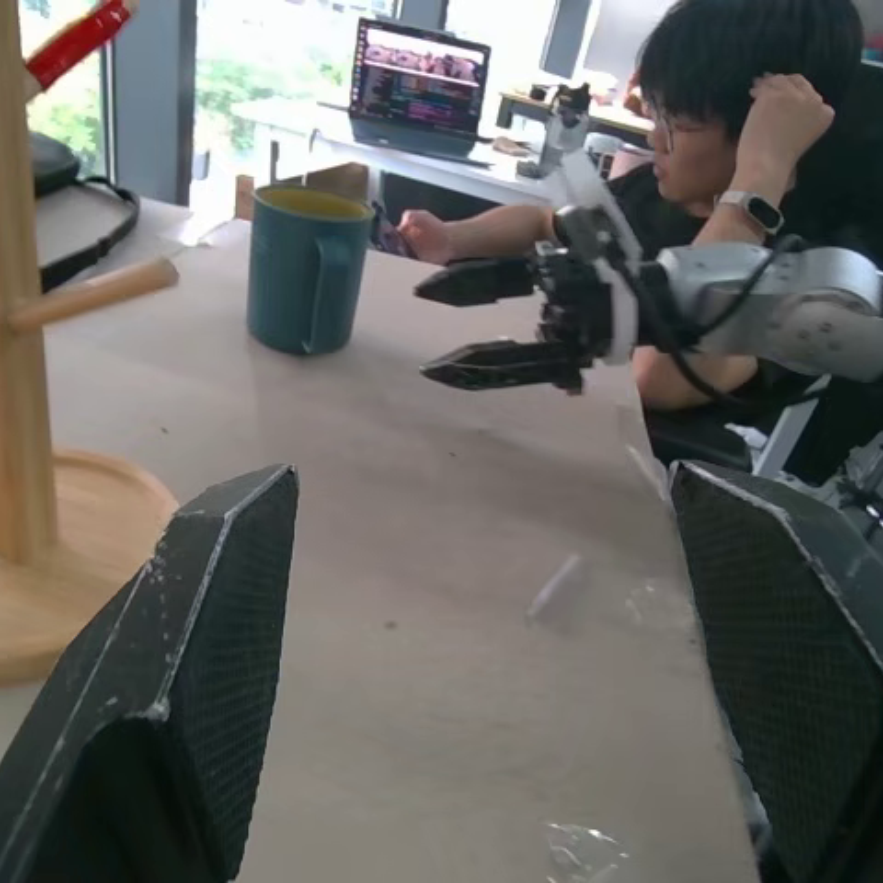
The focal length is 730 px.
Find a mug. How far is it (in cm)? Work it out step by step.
Pixel: (311, 234)
Endpoints: (250, 261), (360, 282)
Span in pixels = √((360 − 250)² + (282 − 261)²) = 112 px
Real span ≈ 7.0 cm
Depth = focal length × real span / span in pixels = 730 × 7.0 / 112 = 45.6 cm
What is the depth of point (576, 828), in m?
0.23
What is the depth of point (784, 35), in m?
0.79
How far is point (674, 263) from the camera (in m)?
0.40
